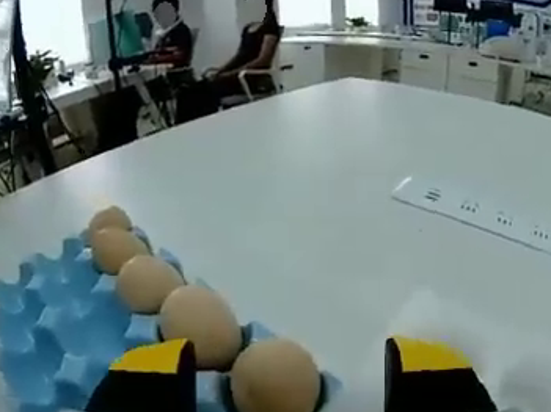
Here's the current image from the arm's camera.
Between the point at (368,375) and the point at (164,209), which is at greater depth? point at (164,209)
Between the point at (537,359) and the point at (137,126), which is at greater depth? point at (137,126)
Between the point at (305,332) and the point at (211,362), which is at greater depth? point at (305,332)
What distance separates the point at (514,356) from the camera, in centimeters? 12.7
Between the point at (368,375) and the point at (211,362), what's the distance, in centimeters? 7.6
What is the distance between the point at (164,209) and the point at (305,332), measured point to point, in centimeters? 22.0
